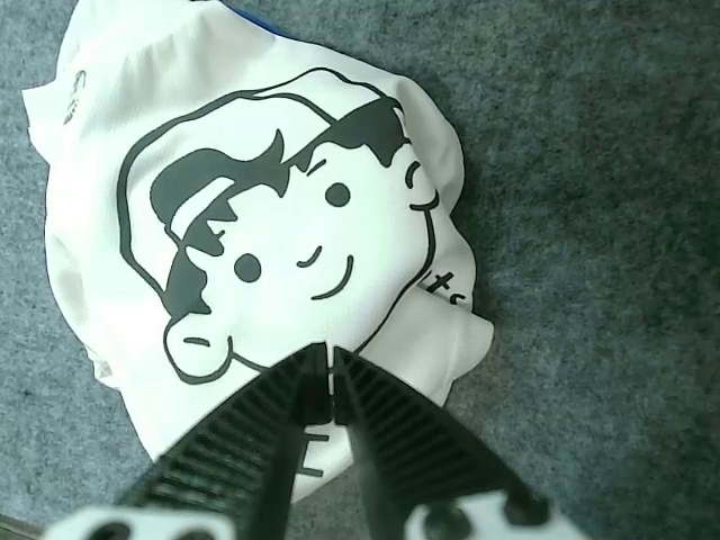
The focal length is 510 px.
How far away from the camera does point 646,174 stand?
0.721ft

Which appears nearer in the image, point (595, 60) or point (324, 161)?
point (324, 161)

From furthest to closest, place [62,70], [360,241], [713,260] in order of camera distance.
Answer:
1. [62,70]
2. [713,260]
3. [360,241]

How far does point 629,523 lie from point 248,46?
0.276 m

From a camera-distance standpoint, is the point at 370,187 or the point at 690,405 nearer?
the point at 370,187

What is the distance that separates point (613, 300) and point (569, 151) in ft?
0.227

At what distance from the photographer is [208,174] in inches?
8.07

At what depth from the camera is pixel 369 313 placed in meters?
0.177

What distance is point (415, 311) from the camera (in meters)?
0.201

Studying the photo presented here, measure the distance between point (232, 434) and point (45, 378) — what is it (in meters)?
0.248

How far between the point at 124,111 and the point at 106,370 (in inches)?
5.15

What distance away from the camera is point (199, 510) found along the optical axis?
7.6 centimetres

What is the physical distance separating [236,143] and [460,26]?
11.3 cm

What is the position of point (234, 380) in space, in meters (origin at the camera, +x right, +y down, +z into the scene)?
(-0.044, 0.039, 0.183)

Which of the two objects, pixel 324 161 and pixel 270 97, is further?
pixel 270 97

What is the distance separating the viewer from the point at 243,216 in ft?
0.636

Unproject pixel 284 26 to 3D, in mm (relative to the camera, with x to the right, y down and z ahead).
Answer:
(-35, -117, 243)

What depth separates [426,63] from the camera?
232mm

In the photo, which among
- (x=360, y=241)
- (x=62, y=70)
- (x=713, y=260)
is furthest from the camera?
(x=62, y=70)

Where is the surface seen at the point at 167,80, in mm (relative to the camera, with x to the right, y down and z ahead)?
(-81, -81, 216)

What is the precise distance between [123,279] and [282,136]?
8.6cm

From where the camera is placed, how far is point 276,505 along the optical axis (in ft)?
0.270

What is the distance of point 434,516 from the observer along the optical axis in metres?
0.073
